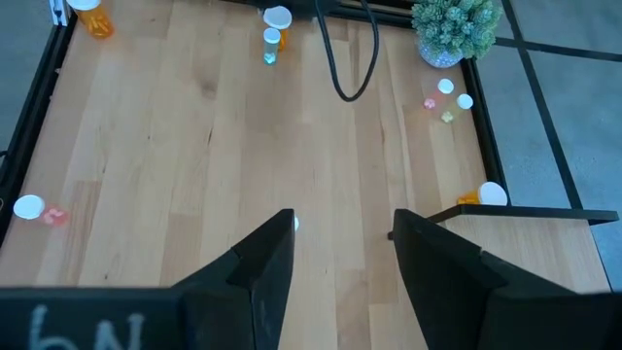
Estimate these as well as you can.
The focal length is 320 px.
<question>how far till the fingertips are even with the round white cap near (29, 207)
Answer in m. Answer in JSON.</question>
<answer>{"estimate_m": 0.221}</answer>
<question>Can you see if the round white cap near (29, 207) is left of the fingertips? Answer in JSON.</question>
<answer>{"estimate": true}</answer>
